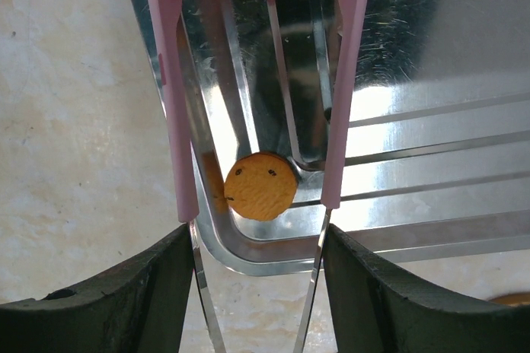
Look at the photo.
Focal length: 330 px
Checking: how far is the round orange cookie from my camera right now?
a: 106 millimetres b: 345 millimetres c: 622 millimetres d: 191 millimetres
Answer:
d: 191 millimetres
